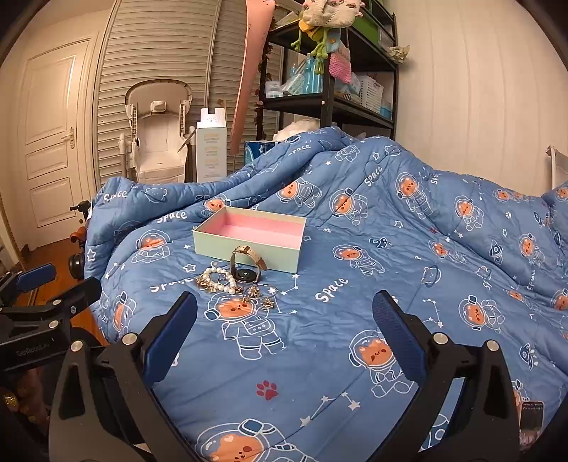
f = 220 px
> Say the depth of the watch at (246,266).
0.383 meters
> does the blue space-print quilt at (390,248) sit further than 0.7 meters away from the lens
No
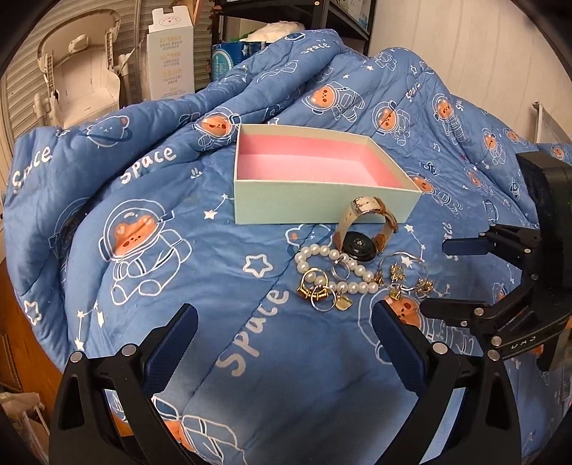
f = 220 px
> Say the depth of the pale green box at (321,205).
0.201 meters
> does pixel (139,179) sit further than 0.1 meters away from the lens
Yes
